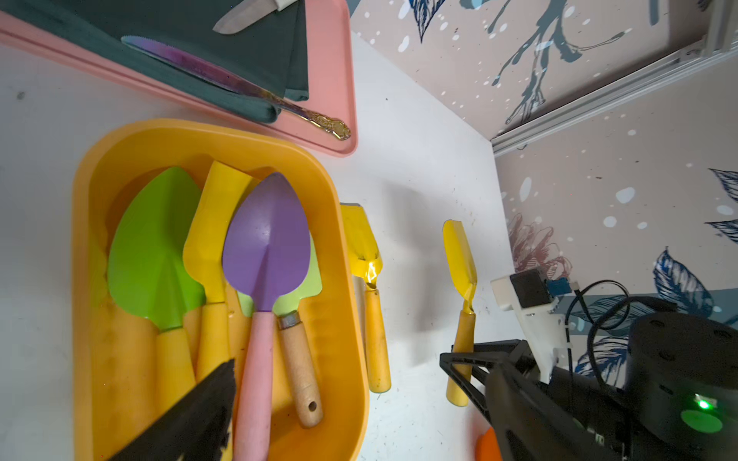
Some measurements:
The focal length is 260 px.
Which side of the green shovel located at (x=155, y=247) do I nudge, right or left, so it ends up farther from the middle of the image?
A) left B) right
B)
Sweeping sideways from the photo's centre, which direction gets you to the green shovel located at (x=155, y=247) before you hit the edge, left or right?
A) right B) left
B)
